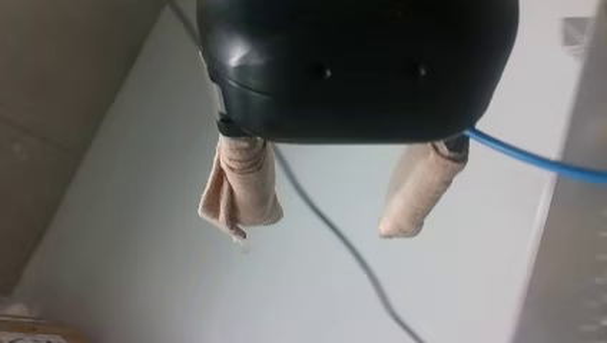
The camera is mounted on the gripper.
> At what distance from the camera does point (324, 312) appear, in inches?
46.4 in.
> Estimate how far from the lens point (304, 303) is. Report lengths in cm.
121.8 cm.
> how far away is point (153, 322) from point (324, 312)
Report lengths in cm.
63.9 cm.
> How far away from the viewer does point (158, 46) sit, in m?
2.166 m.
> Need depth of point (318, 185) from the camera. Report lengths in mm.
1355 mm.
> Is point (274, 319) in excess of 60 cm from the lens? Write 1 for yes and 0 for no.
1
